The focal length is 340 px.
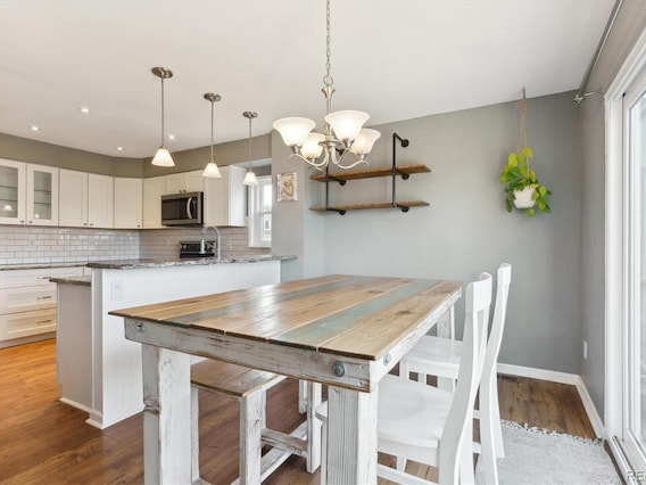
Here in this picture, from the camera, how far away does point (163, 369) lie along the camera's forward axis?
1260 mm

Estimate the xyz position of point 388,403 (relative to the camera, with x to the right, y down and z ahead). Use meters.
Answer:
(0.25, 0.60, 1.26)

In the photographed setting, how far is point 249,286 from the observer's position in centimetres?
329

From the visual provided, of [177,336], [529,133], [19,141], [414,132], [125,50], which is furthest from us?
[19,141]

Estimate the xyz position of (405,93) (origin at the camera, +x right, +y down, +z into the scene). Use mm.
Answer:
(696, -1243, 2833)

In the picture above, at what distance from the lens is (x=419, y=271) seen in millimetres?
3319

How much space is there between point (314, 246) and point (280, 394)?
5.40ft

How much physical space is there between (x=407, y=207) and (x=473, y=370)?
2.47m

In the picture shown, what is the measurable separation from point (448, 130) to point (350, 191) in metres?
1.15

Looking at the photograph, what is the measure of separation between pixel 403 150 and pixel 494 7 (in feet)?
5.42

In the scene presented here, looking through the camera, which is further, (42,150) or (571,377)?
(42,150)

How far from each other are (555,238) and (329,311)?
2.38 m

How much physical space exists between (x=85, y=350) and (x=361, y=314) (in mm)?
2094

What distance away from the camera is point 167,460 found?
1279 millimetres

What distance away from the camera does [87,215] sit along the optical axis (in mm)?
4784

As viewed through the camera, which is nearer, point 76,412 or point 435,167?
point 76,412

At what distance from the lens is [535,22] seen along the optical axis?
6.21 feet

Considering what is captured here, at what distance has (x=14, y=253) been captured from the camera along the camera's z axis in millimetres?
4345

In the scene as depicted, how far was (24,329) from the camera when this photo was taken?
3962 mm

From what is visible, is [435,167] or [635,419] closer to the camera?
[635,419]

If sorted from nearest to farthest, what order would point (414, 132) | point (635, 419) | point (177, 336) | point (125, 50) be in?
point (177, 336) → point (635, 419) → point (125, 50) → point (414, 132)

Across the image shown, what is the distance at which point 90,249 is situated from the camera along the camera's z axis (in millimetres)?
5071

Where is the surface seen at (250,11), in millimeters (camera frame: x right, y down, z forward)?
(-390, -1255, 1876)
